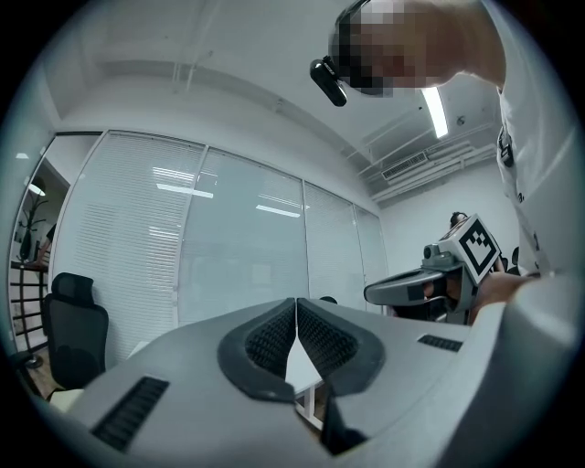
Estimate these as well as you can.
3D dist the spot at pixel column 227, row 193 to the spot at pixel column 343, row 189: 1.7 m
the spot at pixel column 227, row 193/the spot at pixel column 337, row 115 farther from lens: The spot at pixel column 337, row 115
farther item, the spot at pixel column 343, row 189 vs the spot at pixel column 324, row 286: The spot at pixel column 343, row 189
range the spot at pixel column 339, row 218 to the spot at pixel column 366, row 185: 1.7 m
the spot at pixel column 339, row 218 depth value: 1.8 m
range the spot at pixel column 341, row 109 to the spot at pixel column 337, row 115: 0.1 m
